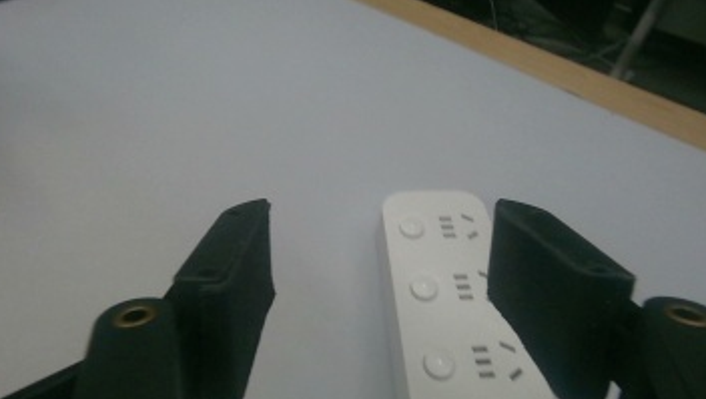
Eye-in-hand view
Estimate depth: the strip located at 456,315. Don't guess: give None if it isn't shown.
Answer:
0.225 metres
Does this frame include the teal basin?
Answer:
No
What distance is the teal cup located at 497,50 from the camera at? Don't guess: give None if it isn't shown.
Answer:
None
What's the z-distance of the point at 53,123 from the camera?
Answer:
0.354 metres
